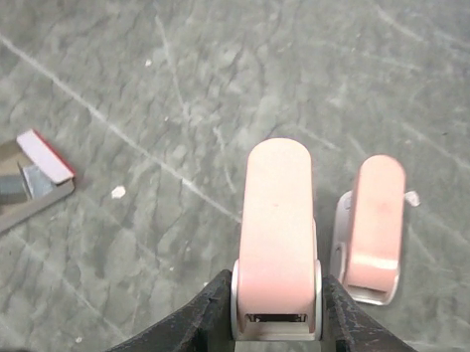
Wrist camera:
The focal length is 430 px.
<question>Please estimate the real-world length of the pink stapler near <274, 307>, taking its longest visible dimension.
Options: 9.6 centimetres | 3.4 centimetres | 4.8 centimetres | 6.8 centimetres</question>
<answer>6.8 centimetres</answer>
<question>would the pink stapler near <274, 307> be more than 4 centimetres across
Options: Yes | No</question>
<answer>No</answer>
